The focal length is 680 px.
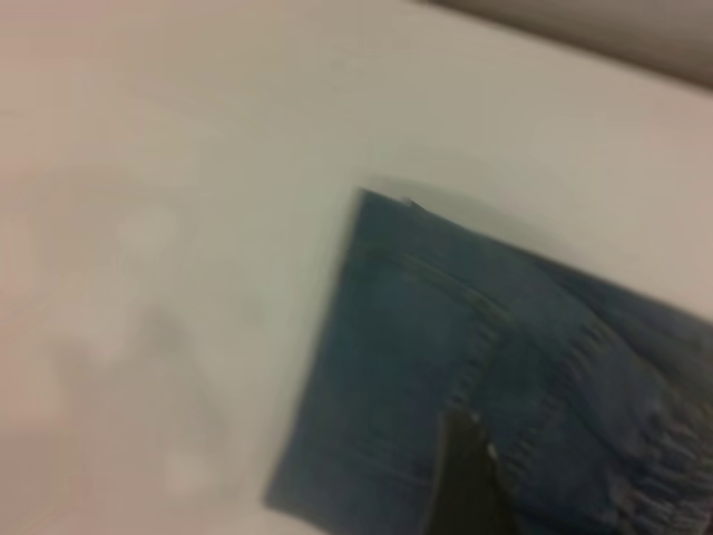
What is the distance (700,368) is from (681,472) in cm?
6.1

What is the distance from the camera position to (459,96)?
0.445 metres

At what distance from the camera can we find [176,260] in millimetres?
453

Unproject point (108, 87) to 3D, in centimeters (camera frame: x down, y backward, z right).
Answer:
(-13.0, -47.7, -16.8)

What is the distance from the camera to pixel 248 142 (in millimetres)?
458

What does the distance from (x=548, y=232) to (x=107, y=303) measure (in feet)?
0.956

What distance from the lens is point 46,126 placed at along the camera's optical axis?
480mm

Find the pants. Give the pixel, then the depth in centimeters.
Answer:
(501, 369), 41.3 centimeters

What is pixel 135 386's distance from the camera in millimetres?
448

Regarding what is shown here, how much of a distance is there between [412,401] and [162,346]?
168mm

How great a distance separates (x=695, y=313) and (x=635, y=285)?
1.45 inches

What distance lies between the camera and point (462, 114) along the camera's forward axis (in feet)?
1.454

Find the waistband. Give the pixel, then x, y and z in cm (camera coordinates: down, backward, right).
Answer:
(657, 469), at (11.3, -39.2, 17.6)

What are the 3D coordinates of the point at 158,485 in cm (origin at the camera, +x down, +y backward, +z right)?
(13.6, -43.8, -12.3)

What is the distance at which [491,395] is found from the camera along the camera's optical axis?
412 mm

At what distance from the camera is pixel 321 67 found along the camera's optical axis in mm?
459
